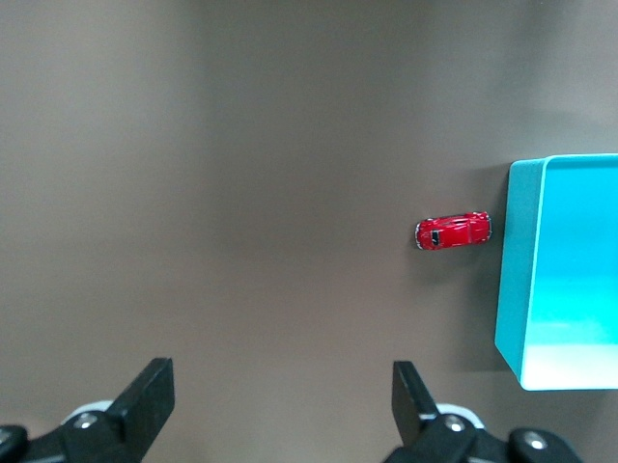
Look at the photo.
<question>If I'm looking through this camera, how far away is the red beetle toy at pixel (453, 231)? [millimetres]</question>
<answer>about 483mm</answer>
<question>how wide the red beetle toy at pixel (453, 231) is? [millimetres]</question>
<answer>about 41mm</answer>
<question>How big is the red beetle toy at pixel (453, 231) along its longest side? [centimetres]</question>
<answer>about 9.5cm</answer>
